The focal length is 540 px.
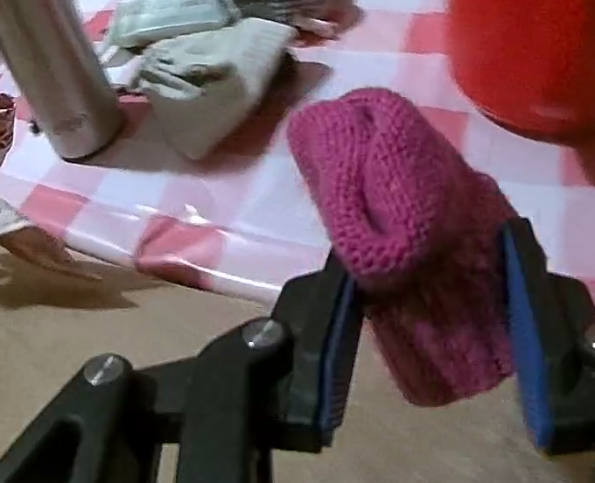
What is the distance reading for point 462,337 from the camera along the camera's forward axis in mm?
109

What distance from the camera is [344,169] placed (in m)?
0.105

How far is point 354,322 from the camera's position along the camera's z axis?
0.331ft

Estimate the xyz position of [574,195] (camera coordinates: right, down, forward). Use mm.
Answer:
(143, -20, 255)

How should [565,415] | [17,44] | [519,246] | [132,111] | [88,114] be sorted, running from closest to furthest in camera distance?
[565,415], [519,246], [17,44], [88,114], [132,111]

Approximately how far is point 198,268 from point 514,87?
0.643ft

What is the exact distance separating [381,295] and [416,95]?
9.83 inches

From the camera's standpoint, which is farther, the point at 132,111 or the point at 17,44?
the point at 132,111

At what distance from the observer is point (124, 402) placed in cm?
7.7

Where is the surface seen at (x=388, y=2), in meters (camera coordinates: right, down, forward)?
(0.070, -0.194, 0.402)

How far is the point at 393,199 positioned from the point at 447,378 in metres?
0.043

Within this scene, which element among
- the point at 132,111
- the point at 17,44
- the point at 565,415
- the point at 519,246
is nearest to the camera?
the point at 565,415

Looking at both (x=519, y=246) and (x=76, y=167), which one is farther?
(x=76, y=167)

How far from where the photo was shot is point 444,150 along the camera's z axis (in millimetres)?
112

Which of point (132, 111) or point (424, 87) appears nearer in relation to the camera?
point (424, 87)

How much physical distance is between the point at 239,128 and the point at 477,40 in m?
0.162

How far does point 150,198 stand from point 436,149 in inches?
9.81

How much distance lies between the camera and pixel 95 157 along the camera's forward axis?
1.192 feet

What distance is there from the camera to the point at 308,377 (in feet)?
0.267

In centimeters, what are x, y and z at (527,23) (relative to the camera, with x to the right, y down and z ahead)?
(10.8, -10.3, 22.4)

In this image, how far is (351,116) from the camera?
0.360 ft

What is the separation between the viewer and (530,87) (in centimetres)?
25.1

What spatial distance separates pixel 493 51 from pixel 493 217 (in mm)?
180
